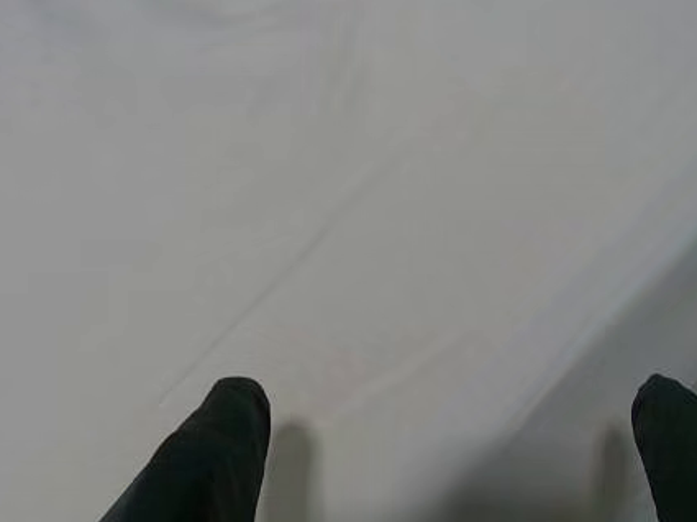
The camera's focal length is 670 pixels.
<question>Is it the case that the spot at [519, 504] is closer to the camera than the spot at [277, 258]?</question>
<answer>Yep.</answer>
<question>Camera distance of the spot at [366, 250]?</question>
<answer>16.4cm.</answer>
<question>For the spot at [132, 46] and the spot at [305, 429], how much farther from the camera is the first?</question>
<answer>8.6cm.</answer>
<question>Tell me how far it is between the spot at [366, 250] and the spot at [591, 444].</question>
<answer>6.9cm.</answer>
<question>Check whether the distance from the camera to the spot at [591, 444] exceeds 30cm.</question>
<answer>Nope.</answer>
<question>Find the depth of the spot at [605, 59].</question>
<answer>16.9cm.</answer>
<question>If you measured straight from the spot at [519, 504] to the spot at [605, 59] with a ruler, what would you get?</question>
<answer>11.3cm.</answer>
